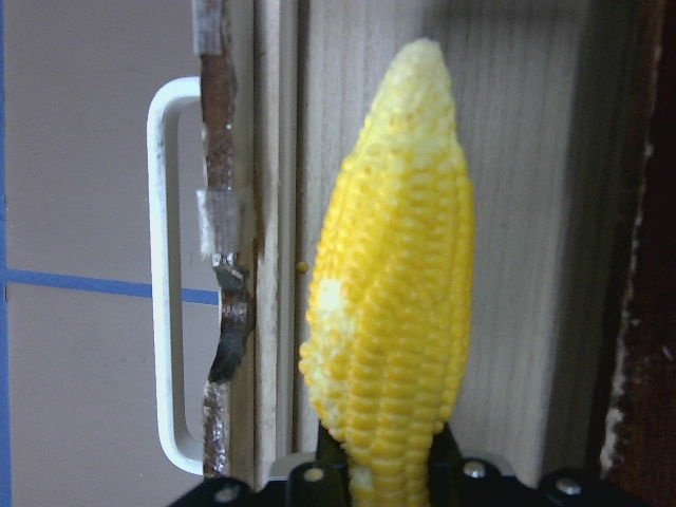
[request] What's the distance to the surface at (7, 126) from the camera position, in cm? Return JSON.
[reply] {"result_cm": 34}
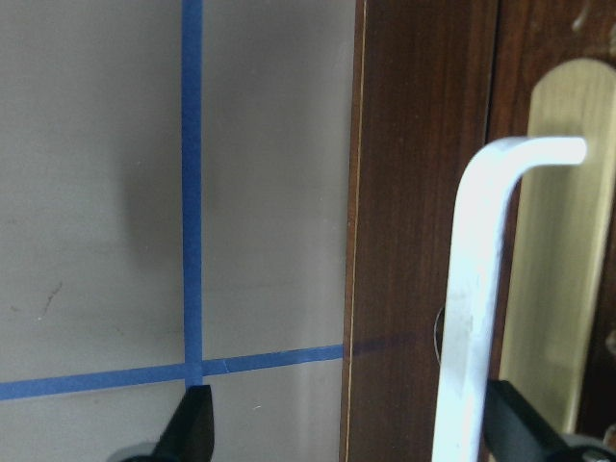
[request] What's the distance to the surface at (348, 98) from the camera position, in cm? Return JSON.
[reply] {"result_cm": 26}
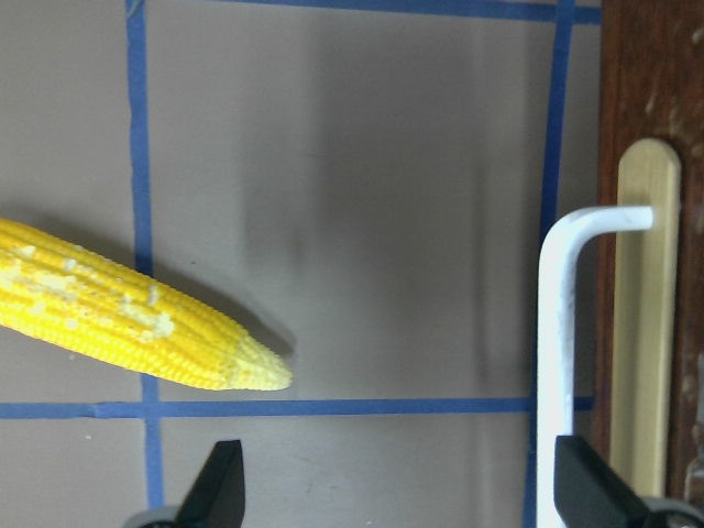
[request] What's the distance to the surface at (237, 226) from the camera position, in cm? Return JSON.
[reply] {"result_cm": 30}
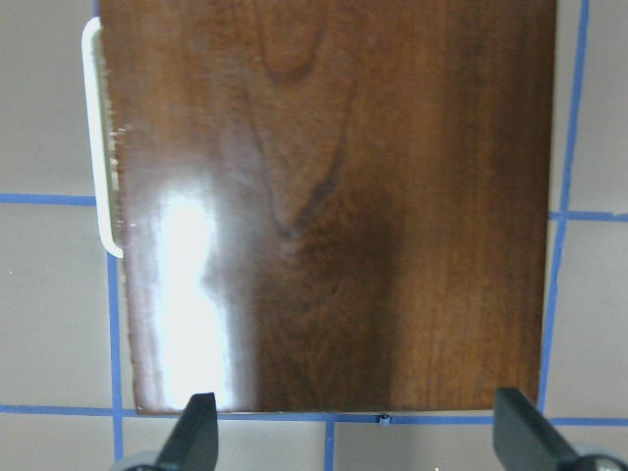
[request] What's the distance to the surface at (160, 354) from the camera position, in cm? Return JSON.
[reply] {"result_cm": 28}
